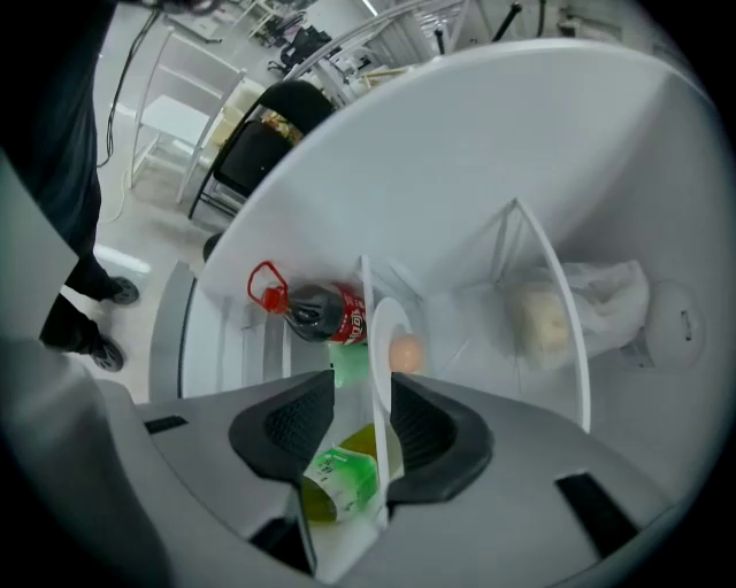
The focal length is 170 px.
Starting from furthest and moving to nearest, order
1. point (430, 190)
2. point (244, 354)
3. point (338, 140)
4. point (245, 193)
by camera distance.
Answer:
1. point (245, 193)
2. point (244, 354)
3. point (430, 190)
4. point (338, 140)

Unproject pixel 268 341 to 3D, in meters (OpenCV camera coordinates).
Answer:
(-0.178, 0.092, 0.281)

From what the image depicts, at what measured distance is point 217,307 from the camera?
0.989 ft

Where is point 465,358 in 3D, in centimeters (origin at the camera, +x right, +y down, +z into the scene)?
(23.2, 16.4, 36.7)

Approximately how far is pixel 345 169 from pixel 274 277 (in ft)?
0.667

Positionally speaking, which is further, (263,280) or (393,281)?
(393,281)

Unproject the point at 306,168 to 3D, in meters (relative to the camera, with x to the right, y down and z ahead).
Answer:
(-0.049, -0.098, 0.118)

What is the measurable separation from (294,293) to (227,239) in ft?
0.385

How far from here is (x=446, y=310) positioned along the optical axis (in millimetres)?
418

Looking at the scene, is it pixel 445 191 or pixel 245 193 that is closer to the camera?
pixel 445 191

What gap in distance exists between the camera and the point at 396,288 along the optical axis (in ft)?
1.110

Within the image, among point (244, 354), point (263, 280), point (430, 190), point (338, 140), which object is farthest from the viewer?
point (244, 354)

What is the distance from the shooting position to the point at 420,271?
300 millimetres

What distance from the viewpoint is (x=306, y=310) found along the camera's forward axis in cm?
24.3

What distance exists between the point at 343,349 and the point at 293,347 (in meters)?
0.105

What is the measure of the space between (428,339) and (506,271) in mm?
243

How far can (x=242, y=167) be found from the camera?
25.19 inches

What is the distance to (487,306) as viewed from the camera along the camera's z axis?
37.0 centimetres

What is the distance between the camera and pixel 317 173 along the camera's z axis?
0.408ft

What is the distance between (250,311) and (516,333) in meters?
0.572

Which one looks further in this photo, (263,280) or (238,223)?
(263,280)

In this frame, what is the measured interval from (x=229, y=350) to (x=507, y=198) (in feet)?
1.709

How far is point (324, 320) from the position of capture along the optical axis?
25.5 cm
